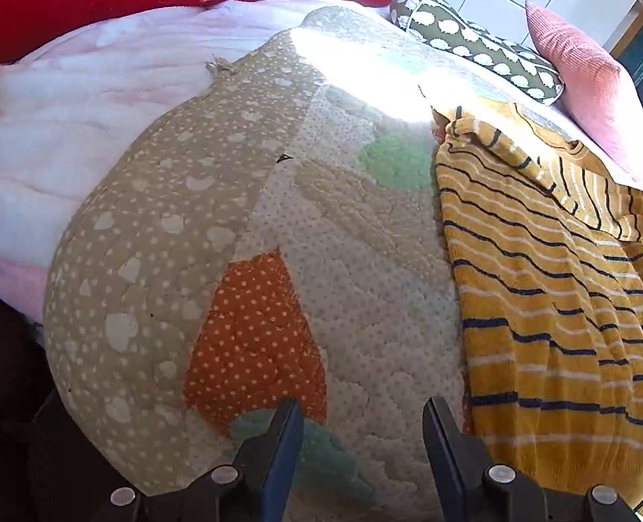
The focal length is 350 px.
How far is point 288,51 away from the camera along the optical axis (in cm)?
36.3

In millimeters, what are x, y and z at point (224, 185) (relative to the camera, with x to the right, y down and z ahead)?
(-56, -44, 196)

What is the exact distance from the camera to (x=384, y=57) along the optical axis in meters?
0.456

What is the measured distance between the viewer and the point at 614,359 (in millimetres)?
191

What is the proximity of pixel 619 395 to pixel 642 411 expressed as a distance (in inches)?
1.40

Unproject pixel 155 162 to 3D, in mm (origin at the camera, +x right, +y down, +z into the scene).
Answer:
(-103, -64, 197)

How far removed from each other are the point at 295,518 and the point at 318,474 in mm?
69

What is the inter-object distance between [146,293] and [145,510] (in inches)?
4.04

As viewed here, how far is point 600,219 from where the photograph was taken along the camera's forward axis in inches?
12.57

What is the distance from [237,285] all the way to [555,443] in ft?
0.635

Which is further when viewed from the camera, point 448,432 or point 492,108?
point 492,108

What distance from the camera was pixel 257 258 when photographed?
6.64 inches

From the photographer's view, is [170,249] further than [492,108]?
No

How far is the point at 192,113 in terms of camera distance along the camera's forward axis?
0.794 ft

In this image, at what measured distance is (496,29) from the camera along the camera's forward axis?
5.254 ft

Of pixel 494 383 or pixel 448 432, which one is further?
pixel 494 383

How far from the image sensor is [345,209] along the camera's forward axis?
209 mm
